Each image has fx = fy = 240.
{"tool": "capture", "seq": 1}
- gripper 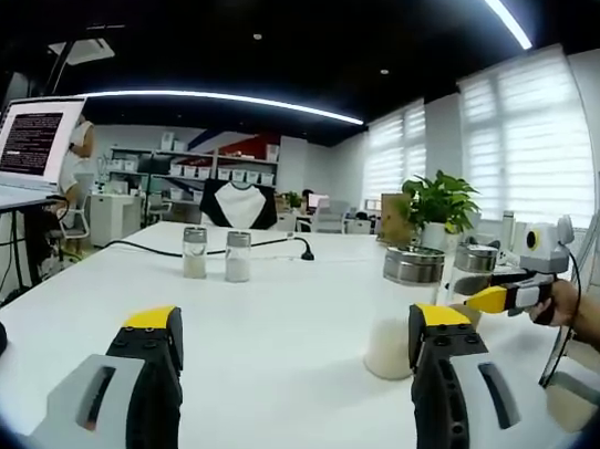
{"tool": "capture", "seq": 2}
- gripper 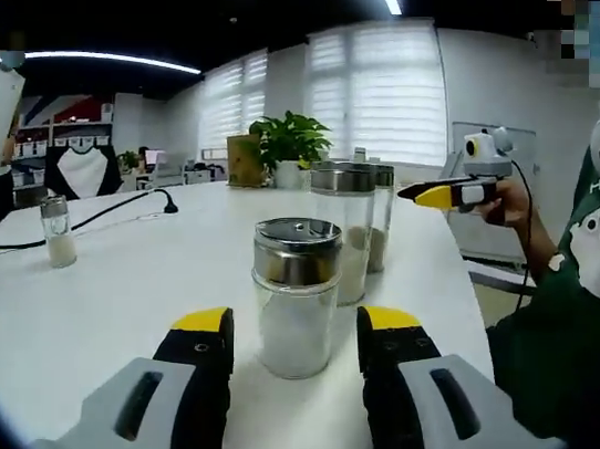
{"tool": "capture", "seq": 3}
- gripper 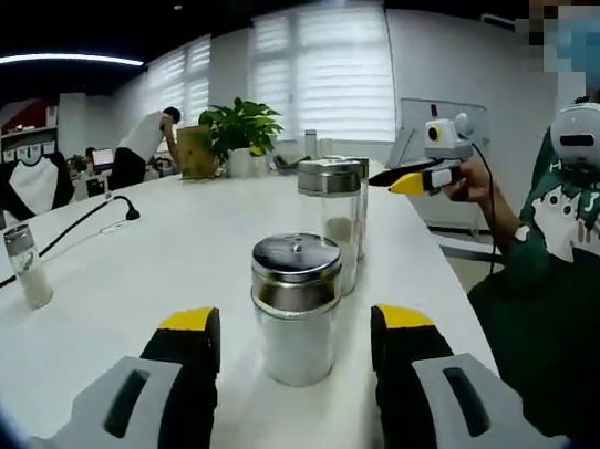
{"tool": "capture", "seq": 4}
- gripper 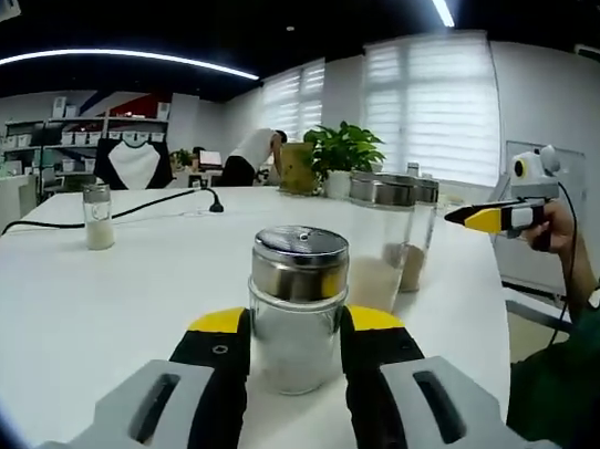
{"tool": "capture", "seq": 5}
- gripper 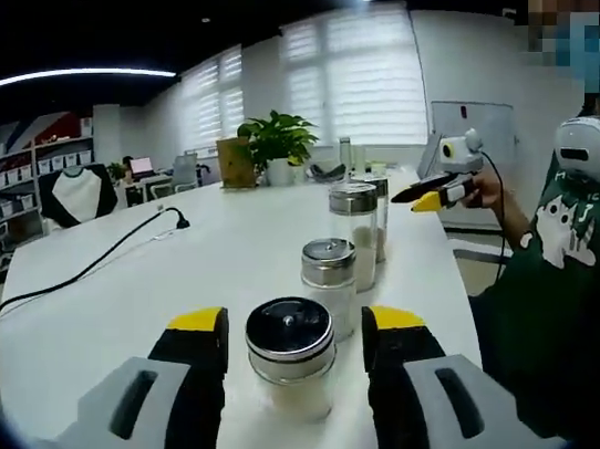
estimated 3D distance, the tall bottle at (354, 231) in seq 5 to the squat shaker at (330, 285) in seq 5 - 8.5 cm
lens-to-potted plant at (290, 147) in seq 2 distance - 97.6 cm
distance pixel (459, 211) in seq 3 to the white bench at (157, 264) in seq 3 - 258.5 cm
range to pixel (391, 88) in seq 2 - 206.0 cm
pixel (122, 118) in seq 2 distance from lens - 342.0 cm
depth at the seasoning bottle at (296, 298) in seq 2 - 10.1 cm
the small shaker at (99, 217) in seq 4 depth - 23.0 cm
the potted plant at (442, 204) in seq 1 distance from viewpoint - 85.1 cm
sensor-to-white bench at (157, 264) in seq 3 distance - 25.9 cm
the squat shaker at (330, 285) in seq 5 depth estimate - 17.4 cm
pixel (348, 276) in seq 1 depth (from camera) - 51.7 cm
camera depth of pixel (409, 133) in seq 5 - 211.7 cm
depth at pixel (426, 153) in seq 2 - 205.6 cm
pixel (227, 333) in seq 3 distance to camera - 16.4 cm
